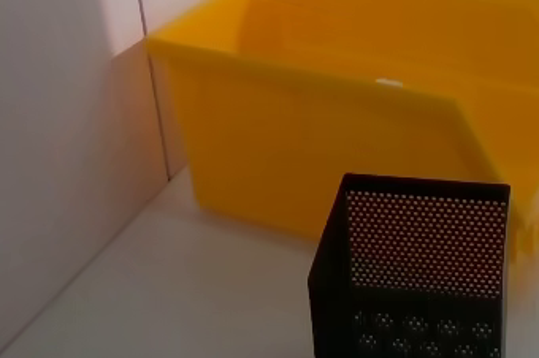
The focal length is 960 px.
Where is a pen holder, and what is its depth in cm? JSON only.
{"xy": [409, 263], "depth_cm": 42.4}
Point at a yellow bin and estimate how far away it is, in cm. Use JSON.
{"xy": [317, 72], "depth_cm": 47.5}
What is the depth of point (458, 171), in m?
0.464
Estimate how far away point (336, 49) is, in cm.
61.9
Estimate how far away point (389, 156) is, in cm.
48.2
